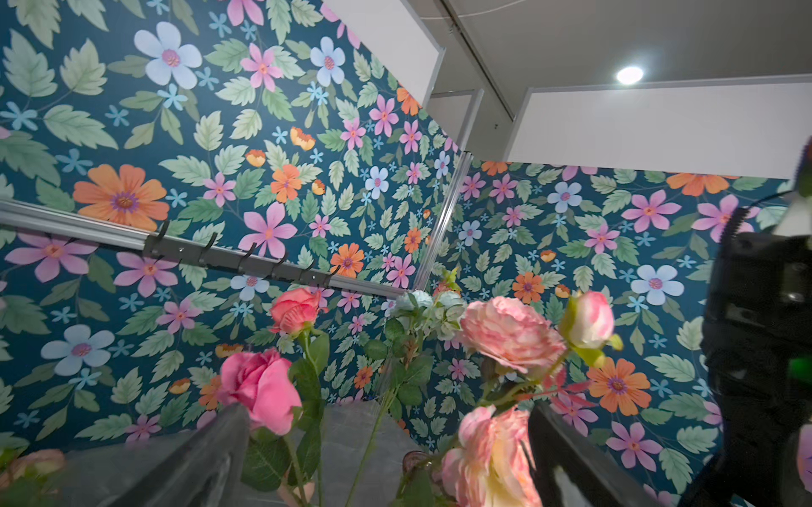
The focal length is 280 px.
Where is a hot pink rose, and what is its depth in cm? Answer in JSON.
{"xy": [258, 386], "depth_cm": 19.3}
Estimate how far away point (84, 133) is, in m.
0.437
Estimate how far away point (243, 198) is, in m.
0.609
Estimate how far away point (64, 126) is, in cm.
42.2
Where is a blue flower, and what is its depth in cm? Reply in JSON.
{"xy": [72, 161], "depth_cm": 43.6}
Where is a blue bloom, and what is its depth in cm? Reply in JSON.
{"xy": [116, 115], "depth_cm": 45.3}
